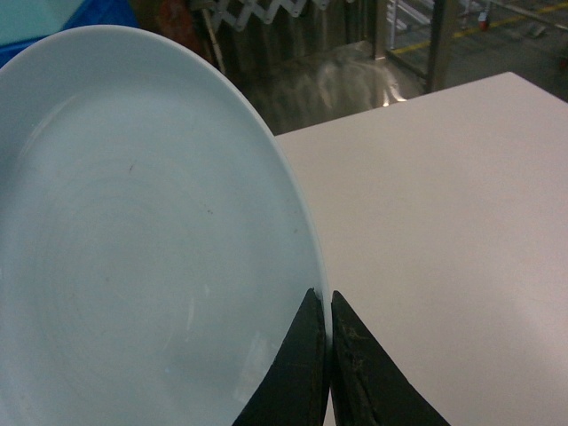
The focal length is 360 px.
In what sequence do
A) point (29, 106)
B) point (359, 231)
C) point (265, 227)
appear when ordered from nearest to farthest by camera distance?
point (265, 227)
point (29, 106)
point (359, 231)

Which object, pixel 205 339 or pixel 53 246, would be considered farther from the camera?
pixel 53 246

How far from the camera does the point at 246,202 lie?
11.2cm

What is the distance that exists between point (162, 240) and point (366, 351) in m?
0.083

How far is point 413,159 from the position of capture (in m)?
0.496

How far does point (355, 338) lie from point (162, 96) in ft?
0.323

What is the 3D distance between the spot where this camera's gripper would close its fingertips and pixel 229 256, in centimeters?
3.5

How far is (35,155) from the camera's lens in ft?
0.467

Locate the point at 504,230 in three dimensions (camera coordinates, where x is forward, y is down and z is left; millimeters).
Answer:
(389, 9, -234)

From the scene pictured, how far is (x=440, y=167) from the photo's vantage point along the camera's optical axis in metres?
0.475

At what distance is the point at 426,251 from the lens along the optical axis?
0.386m

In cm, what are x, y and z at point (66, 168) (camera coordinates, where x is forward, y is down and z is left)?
(14.0, -2.1, 8.9)

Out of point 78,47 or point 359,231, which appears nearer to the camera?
point 78,47

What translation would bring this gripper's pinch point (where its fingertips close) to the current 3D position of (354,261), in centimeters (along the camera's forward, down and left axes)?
(29.1, 2.1, -6.1)

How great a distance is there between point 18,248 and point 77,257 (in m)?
0.031

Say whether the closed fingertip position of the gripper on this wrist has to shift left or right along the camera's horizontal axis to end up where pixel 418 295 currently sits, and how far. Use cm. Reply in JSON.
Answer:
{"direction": "right", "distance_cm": 11.7}

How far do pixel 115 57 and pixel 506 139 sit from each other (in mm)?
521

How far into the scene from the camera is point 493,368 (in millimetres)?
295

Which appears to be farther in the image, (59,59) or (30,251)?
(30,251)

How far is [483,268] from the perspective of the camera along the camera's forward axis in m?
0.361

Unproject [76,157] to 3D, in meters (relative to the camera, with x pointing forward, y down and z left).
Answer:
(0.138, -0.025, 0.084)

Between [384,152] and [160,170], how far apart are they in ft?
1.441

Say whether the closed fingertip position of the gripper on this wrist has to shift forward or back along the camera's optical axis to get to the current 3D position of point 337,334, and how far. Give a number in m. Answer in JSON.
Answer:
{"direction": "back", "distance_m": 0.020}

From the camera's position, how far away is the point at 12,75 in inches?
4.84

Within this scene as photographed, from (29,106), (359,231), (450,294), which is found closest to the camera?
(29,106)

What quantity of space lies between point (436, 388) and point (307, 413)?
0.279 metres

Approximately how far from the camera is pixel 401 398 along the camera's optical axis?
64 mm
